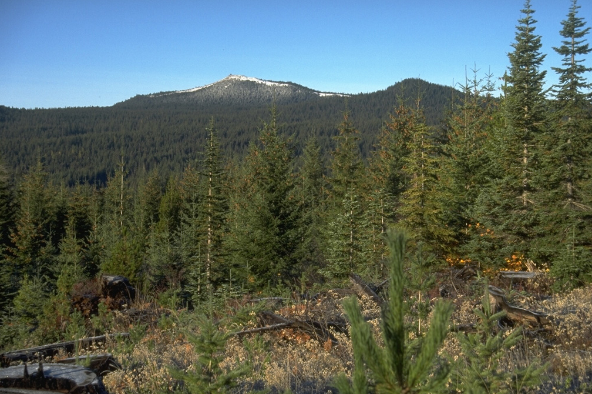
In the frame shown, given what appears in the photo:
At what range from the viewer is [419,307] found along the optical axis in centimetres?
326

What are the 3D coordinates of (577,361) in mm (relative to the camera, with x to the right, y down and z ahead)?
(2491, 1455, 3692)

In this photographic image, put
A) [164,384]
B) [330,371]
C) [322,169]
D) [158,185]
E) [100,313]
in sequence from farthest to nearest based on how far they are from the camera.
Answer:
[158,185] > [322,169] > [100,313] > [330,371] > [164,384]

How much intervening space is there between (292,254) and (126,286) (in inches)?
370

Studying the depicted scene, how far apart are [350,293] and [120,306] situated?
21.5 feet

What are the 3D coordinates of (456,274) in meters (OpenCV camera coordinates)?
(3.54, 1.70, 9.18)

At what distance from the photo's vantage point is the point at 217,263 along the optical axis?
20899mm

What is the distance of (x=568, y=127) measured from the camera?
44.2 feet

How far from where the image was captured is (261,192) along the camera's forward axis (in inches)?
798

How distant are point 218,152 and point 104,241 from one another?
1463 centimetres

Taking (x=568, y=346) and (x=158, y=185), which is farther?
(x=158, y=185)

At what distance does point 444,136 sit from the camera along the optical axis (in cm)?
2213

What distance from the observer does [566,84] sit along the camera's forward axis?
1525 centimetres

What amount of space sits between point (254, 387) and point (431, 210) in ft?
38.4

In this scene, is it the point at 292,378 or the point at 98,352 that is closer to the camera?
the point at 292,378

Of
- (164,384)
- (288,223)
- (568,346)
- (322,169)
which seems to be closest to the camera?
(164,384)

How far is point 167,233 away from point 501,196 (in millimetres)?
23050

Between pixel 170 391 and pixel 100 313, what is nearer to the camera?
pixel 170 391

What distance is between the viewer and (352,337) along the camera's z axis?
4.35 ft

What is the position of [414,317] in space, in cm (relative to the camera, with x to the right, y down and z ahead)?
(112, 113, 393)

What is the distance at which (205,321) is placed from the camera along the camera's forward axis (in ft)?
9.44

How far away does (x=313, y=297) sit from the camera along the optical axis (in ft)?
24.1

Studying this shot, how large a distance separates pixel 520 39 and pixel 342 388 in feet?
67.6
